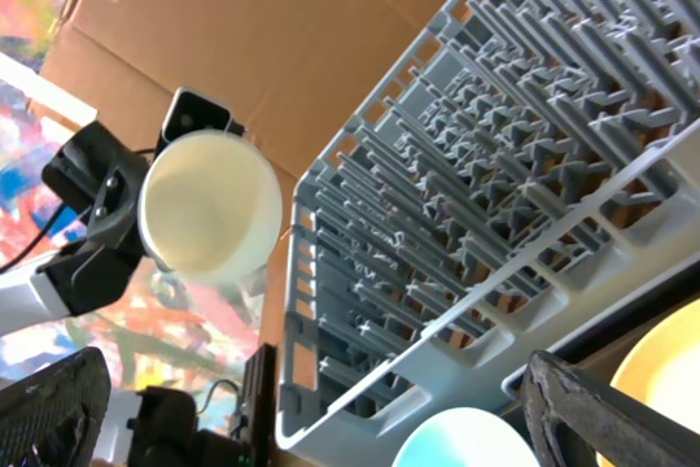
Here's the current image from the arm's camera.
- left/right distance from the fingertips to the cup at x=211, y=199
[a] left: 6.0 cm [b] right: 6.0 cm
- a
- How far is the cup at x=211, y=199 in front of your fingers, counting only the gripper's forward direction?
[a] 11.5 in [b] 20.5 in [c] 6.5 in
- c
